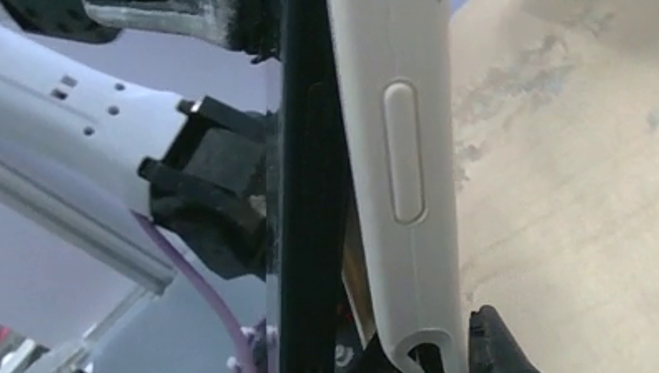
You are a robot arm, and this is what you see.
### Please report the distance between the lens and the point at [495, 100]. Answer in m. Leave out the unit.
0.514

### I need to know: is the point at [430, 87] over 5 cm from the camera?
yes

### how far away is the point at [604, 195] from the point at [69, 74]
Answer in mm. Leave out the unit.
308

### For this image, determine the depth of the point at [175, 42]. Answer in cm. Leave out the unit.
71.3

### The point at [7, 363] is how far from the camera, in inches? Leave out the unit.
52.6

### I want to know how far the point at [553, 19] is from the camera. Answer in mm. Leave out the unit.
519

